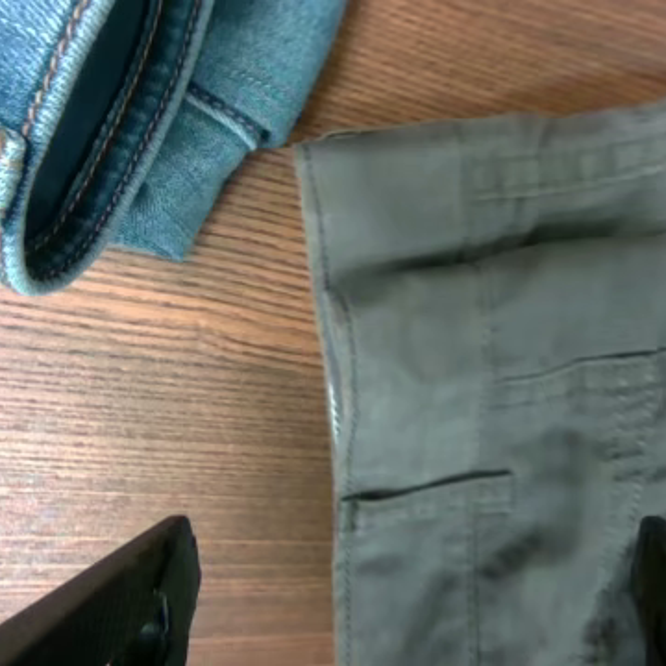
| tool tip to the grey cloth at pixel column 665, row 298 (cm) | 12.2 |
